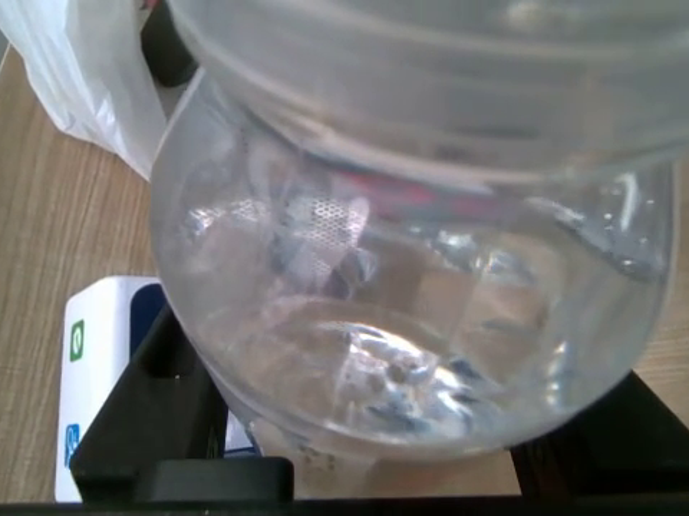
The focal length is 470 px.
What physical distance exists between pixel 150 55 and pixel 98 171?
0.085 m

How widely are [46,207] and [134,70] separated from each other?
0.321ft

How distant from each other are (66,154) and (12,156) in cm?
2.9

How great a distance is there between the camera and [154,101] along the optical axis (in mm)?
286

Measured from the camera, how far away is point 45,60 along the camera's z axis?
222 mm

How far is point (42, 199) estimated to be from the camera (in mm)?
258

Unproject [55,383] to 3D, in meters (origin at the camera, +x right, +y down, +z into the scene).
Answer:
(-0.149, 0.065, 0.231)

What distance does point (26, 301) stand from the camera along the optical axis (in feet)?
0.779

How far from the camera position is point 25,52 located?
0.762 ft

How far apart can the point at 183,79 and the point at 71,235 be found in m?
0.128

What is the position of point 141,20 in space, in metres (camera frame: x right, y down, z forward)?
(-0.135, -0.158, 0.301)

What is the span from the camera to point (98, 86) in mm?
209

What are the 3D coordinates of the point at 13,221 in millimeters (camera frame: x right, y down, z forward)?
(-183, -20, 246)

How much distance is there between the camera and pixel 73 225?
0.264 m

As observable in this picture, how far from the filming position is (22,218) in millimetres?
249

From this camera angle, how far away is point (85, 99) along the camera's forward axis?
0.704 feet
